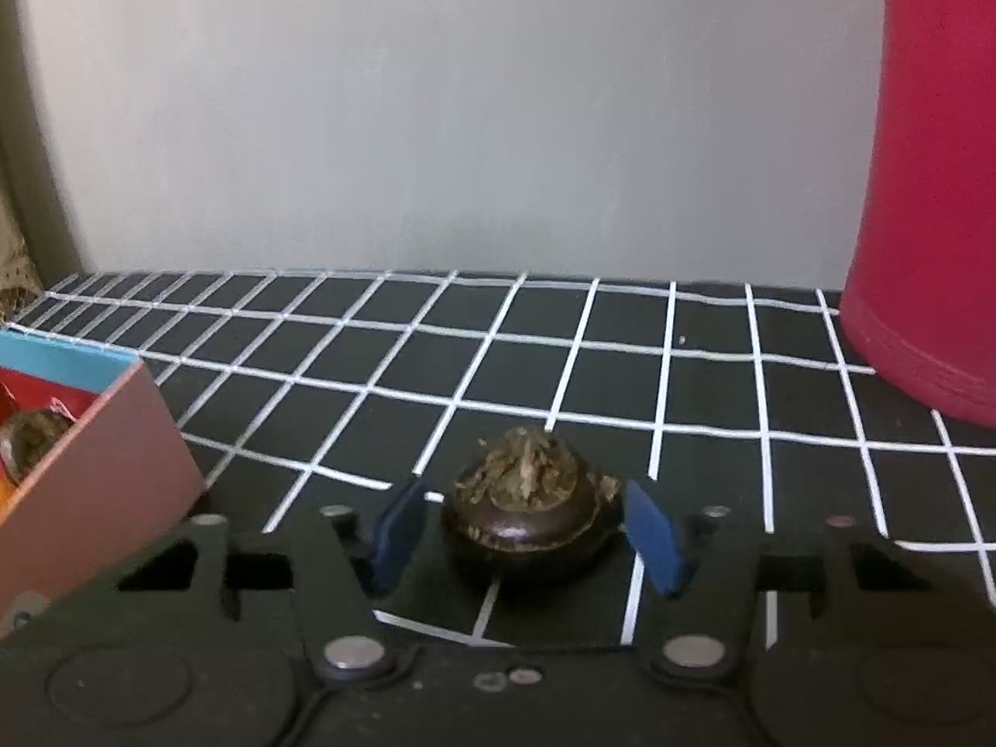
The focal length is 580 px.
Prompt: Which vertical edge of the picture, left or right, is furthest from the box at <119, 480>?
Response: Right

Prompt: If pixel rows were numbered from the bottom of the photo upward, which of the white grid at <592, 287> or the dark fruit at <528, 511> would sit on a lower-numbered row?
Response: The dark fruit

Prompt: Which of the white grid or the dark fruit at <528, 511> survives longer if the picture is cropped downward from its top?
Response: The dark fruit

